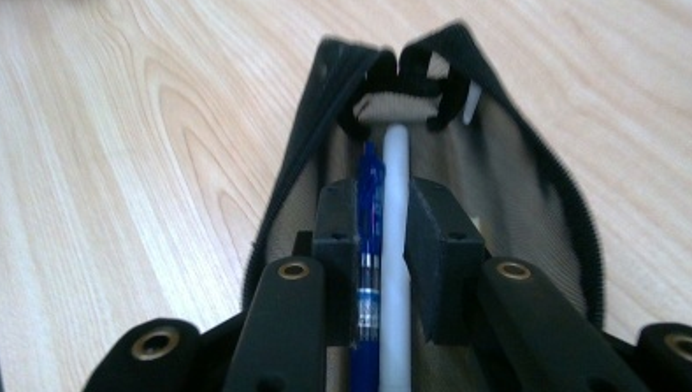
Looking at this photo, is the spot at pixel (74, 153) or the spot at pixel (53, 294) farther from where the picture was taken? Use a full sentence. From the camera's viewpoint, the farther of the spot at pixel (74, 153) and the spot at pixel (53, 294) is the spot at pixel (74, 153).
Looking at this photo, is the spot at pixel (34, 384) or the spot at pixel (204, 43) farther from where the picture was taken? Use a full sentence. From the camera's viewpoint, the farther of the spot at pixel (34, 384) and the spot at pixel (204, 43) is the spot at pixel (204, 43).
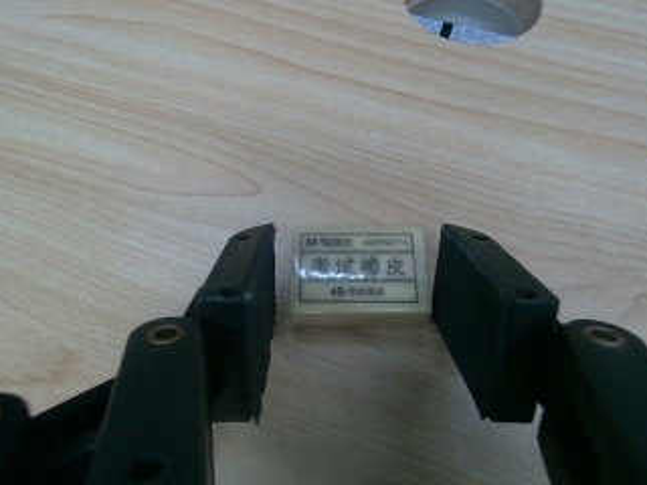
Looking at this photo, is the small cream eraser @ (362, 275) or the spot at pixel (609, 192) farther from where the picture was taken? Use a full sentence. From the camera's viewpoint, the farther of the small cream eraser @ (362, 275) and the spot at pixel (609, 192) is the spot at pixel (609, 192).
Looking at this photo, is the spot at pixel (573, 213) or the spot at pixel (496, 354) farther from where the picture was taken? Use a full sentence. From the camera's viewpoint, the farther of the spot at pixel (573, 213) and the spot at pixel (496, 354) is the spot at pixel (573, 213).
